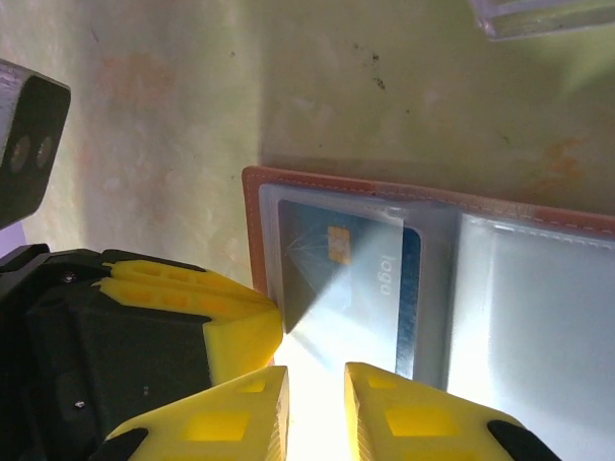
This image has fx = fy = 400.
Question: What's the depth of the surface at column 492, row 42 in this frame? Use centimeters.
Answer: Approximately 8.8 centimeters.

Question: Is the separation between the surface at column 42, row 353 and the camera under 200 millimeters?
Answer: yes

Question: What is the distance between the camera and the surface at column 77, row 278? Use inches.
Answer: 5.2 inches.

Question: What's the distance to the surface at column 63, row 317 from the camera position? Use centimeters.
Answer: Somewhere near 10.8 centimeters.

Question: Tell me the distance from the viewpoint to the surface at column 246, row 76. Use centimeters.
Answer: It's 14.5 centimeters away.

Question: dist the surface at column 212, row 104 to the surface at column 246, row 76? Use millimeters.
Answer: About 25 millimeters, straight-line.

